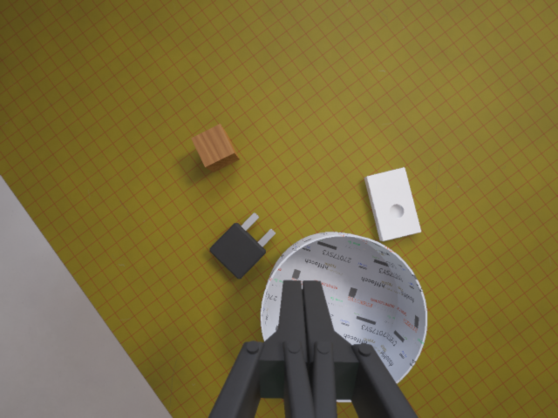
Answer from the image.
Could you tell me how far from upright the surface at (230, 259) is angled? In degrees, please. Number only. 90
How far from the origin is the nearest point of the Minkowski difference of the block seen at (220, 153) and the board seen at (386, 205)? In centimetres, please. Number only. 12.3
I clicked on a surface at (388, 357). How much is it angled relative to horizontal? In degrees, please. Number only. 89
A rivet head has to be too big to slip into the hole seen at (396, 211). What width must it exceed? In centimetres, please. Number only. 1.4
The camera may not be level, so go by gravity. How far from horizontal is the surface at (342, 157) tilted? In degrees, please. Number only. 0
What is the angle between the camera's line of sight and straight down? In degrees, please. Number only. 2
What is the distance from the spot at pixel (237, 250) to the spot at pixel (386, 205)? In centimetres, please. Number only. 14.6
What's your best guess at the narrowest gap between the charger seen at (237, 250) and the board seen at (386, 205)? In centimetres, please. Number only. 9.6
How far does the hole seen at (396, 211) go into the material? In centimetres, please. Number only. 0.5
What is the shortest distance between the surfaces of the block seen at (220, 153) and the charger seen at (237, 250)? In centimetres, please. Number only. 5.4
